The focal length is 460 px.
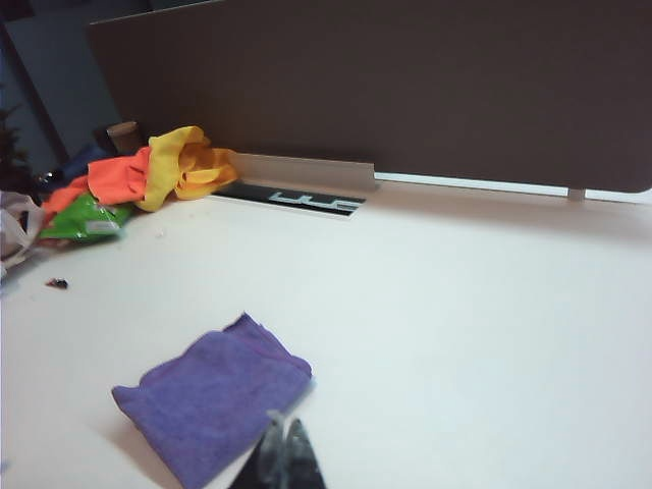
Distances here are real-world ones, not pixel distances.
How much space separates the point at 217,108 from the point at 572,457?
85.4 centimetres

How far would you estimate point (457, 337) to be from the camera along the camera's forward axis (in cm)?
49.6

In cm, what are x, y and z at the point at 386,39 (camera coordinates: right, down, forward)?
(8.1, -30.1, 68.6)

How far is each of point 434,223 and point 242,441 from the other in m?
0.425

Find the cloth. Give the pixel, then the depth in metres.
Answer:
[215, 395], 0.474 metres

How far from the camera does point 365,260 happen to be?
65.5 centimetres

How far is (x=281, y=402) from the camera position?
0.442 metres

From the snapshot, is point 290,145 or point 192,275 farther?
point 290,145

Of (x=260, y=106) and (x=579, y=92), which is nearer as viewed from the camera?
(x=579, y=92)

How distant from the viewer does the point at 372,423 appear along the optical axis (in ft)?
1.396

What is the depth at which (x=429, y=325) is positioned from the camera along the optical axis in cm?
52.1

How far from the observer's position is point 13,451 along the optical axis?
1.553ft

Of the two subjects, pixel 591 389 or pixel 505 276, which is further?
pixel 505 276

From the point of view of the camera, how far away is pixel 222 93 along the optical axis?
92.5cm

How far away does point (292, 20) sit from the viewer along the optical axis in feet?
2.455

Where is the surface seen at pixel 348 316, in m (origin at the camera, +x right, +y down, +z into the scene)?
(0.021, 0.088, 0.558)

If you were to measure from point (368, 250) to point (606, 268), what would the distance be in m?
0.300

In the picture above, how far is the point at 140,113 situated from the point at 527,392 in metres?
1.030
